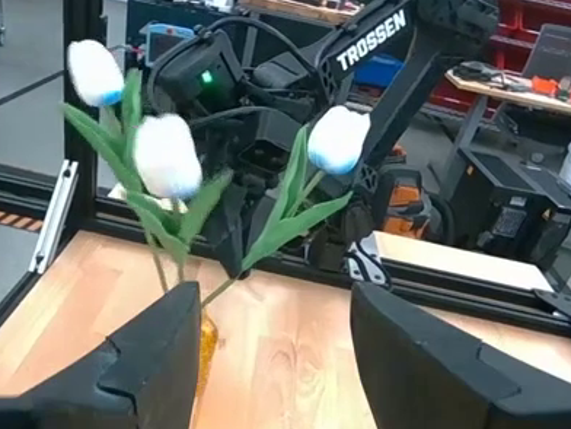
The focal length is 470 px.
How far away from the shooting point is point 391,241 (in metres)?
0.825

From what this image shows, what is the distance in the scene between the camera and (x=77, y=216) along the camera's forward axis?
0.639m

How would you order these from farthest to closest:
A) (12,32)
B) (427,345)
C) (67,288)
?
(12,32), (67,288), (427,345)

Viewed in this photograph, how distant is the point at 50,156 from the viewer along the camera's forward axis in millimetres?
2531

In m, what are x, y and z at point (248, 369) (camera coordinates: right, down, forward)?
(-0.042, 0.170, 0.514)

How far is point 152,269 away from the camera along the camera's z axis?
0.620 meters

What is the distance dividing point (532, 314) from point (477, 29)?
0.405m

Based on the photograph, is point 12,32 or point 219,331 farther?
point 12,32

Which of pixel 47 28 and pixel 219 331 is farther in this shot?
pixel 47 28

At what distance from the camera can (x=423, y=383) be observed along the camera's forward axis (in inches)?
3.00

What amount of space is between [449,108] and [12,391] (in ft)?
14.074

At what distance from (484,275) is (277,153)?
0.509 meters

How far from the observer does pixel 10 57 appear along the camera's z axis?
375.6cm

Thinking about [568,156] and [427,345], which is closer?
[427,345]

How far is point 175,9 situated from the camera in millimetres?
2423

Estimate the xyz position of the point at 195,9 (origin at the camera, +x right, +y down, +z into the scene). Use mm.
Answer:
(-470, -1067, 2422)

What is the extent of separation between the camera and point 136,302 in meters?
0.559

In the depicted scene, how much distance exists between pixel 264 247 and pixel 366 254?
321 mm

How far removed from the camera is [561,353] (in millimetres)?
675

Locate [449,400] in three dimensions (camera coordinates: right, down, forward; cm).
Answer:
(2.3, 2.6, 6.9)

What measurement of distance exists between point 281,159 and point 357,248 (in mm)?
327

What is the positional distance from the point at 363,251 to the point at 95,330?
38.7 centimetres

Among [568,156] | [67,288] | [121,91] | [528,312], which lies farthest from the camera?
[568,156]
